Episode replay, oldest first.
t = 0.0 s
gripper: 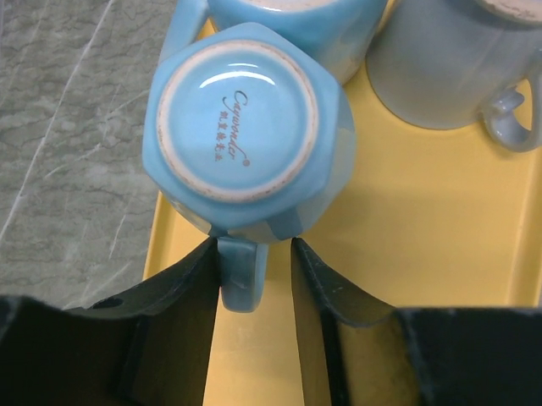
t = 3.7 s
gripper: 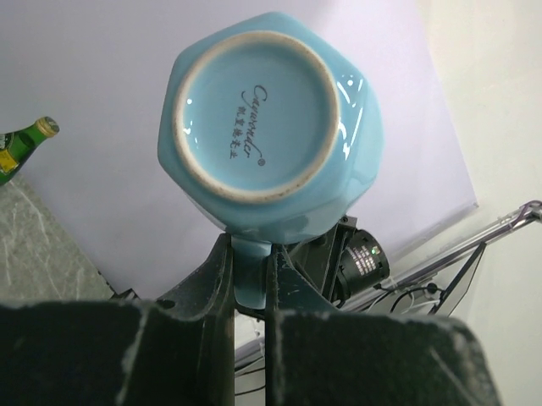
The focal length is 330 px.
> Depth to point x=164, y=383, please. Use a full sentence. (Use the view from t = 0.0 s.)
From the lens, point x=164, y=383 is about 7.2 centimetres away.
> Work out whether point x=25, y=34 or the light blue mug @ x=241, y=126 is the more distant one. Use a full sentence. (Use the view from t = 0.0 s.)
From the camera's viewpoint, the farther of point x=25, y=34 and the light blue mug @ x=241, y=126 is point x=25, y=34.
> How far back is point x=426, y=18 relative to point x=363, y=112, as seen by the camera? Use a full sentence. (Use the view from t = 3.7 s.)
How much farther point x=426, y=18 is than point x=363, y=112 from the camera: 63.9 centimetres.
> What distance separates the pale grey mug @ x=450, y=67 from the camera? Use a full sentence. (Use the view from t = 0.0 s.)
In camera coordinates, the pale grey mug @ x=450, y=67 has a depth of 14.3 centimetres.
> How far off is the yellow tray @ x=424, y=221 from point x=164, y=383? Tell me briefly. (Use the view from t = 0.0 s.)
Straight-line distance, point x=164, y=383 to the yellow tray @ x=424, y=221: 17.1 centimetres.
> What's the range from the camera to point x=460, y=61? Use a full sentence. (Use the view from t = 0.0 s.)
The distance from the camera to point x=460, y=61 comes out to 13.7 centimetres.
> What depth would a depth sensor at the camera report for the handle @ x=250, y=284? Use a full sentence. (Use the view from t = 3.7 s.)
The range from the camera to the handle @ x=250, y=284 is 9.2 centimetres.
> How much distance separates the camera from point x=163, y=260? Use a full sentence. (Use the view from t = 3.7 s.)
The camera is separated from point x=163, y=260 by 75.4 centimetres.
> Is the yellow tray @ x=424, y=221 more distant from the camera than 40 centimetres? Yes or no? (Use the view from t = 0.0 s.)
No
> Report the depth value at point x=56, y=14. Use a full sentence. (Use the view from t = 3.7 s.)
The distance from the camera to point x=56, y=14 is 61.6 centimetres.
